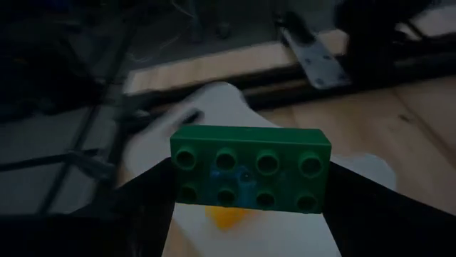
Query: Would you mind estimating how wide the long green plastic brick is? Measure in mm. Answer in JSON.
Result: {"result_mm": 32}
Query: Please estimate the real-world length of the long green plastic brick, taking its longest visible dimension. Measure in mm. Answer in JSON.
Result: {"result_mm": 56}
